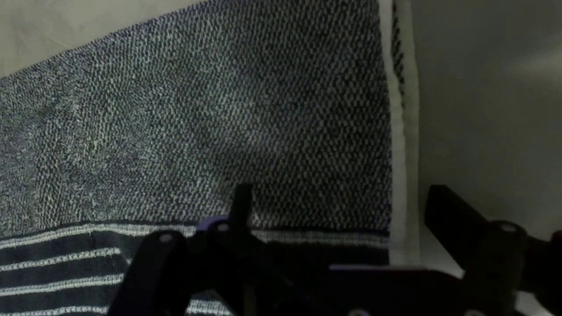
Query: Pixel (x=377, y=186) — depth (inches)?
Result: It's 6.4 inches away.
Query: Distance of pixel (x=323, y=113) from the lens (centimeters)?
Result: It's about 16.9 centimeters away.
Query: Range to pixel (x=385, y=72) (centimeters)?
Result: Depth: 15.9 centimeters.
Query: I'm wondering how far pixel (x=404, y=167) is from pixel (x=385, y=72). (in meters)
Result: Approximately 0.048 meters.
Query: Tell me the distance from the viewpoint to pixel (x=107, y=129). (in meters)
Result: That's 0.220 meters.
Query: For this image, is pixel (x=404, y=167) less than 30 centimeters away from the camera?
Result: yep
